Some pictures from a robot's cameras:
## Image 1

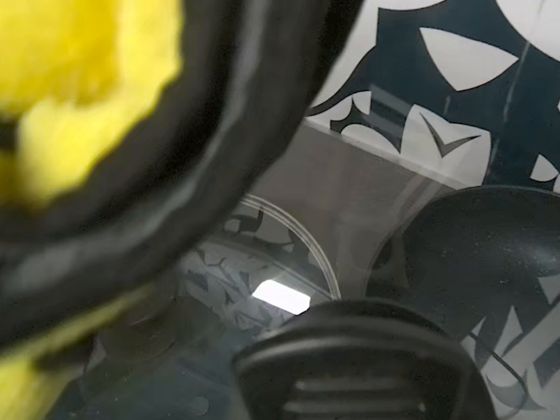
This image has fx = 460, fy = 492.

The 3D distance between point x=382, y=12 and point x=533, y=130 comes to 22.1 cm.
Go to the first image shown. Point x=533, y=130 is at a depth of 48.3 cm.
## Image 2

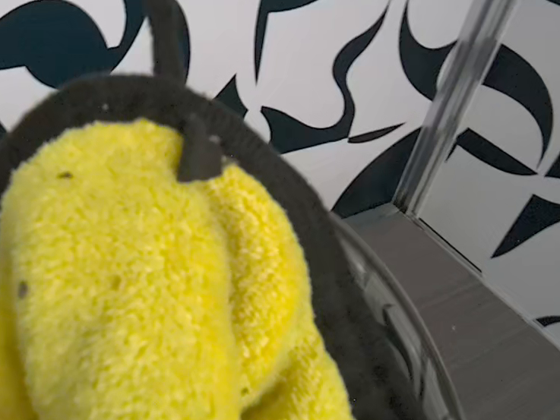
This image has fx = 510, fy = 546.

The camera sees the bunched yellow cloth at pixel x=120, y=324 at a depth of 7.2 cm.
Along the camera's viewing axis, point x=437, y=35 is 72.5 cm out.
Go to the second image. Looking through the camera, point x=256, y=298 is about 8.6 cm away.
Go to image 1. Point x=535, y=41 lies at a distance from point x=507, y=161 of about 14.8 cm.
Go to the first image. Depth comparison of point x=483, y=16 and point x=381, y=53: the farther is point x=381, y=53.
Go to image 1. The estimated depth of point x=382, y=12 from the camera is 53.1 cm.
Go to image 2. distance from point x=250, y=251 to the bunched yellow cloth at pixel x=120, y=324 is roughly 2.6 cm
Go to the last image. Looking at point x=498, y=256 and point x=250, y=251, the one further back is point x=498, y=256.
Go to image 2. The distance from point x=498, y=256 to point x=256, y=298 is 76.2 cm.
